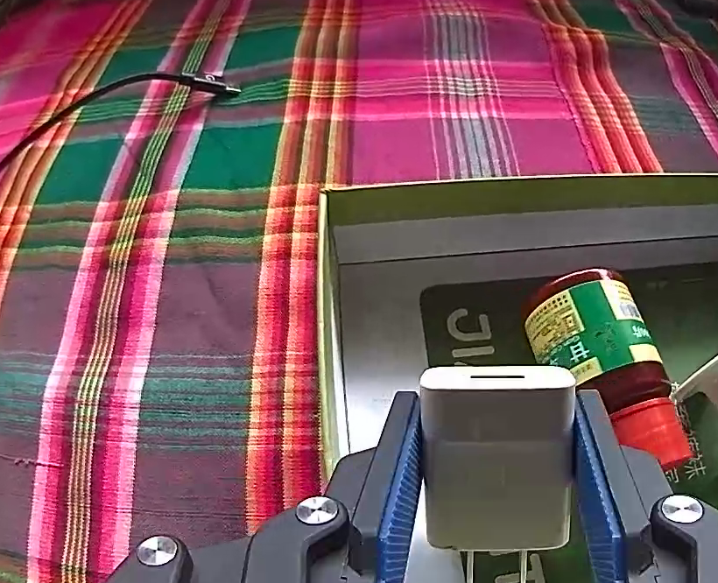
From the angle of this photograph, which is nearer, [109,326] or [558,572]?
[558,572]

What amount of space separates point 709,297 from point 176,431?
0.182m

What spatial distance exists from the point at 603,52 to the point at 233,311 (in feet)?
0.725

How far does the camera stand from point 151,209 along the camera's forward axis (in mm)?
197

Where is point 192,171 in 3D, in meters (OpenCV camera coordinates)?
(-0.069, -0.046, 0.207)

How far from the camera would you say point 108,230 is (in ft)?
0.639

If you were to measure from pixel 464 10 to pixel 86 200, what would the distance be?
209 mm

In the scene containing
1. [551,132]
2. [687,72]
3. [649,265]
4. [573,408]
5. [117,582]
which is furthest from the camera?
[687,72]

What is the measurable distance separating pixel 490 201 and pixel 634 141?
0.341 feet

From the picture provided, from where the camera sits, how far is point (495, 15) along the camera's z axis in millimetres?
256

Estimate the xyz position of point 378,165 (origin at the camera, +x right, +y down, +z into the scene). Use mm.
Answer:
(7, -48, 203)

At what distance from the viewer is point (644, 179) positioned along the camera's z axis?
0.486 ft

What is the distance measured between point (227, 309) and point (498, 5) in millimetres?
231

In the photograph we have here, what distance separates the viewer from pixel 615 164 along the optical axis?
200 mm

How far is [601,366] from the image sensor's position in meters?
0.123

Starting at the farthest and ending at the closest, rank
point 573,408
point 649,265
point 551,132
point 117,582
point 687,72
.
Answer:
point 687,72 → point 551,132 → point 649,265 → point 573,408 → point 117,582

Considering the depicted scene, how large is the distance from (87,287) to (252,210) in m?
0.069

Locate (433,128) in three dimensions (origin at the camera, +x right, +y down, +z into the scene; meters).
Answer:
(0.029, -0.067, 0.214)

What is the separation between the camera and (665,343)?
153 millimetres

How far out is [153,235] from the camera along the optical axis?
7.50 inches

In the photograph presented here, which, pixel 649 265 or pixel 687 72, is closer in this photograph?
pixel 649 265

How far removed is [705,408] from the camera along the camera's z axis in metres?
0.140
